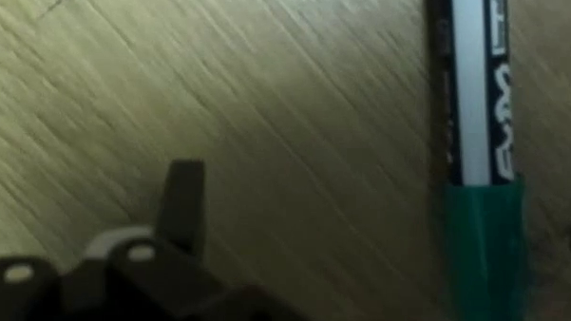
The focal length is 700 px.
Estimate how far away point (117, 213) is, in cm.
21.1
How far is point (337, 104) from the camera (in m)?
0.202
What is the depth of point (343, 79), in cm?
20.1
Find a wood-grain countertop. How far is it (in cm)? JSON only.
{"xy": [11, 48], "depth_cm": 20.8}
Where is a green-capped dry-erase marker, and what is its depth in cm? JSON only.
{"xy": [479, 96], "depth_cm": 18.9}
